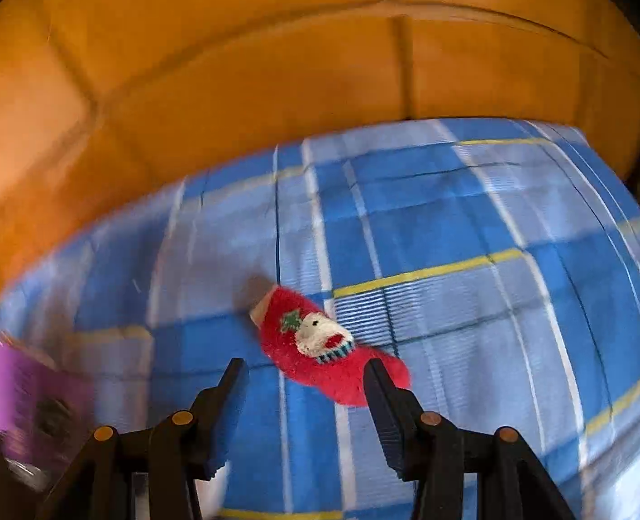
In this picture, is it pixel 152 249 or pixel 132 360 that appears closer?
pixel 132 360

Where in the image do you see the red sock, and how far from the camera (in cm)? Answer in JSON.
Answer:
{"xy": [325, 350], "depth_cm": 14.7}

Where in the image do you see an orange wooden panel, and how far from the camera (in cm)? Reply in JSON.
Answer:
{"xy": [266, 87], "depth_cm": 29.4}

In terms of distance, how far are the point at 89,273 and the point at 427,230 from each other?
41.6cm

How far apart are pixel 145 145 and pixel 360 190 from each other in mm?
309

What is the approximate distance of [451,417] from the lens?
0.139m

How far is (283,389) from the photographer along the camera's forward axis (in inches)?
6.71

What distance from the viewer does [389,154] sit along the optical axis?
0.282 meters

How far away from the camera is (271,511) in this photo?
4.73 inches

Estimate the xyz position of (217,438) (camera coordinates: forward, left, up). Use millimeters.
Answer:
(65, 30, -52)

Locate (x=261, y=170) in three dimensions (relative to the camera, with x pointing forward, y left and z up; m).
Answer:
(0.310, 0.067, 0.105)

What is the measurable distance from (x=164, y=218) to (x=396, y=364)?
30.4 centimetres

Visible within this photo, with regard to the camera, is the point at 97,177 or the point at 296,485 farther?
the point at 97,177

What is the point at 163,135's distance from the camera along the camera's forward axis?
1.032 feet

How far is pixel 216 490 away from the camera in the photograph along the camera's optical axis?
132 millimetres

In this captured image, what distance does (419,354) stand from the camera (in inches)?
6.56

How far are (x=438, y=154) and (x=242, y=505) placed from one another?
0.361 meters

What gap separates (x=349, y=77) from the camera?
0.966 feet

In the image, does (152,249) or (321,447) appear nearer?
(321,447)
